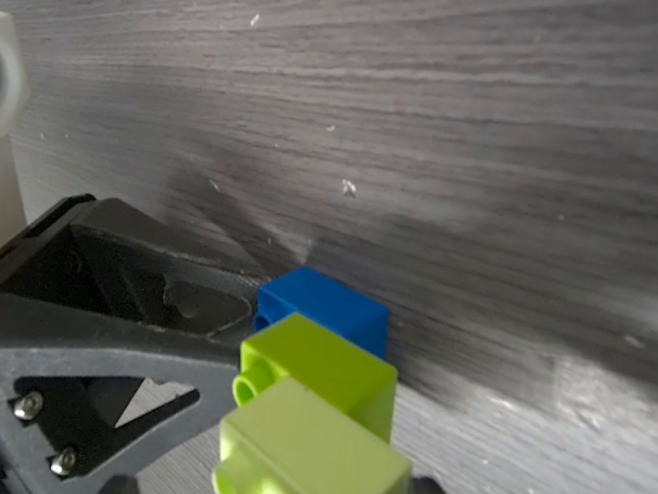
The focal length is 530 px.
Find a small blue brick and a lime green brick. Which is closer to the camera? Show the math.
Small blue brick: pixel (307, 294), depth ≈ 15.0 cm
Lime green brick: pixel (312, 482), depth ≈ 9.3 cm
Depths: 9.3 < 15.0
Answer: lime green brick
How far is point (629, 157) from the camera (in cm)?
9.3
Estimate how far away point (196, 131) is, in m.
0.19
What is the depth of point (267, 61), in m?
0.16
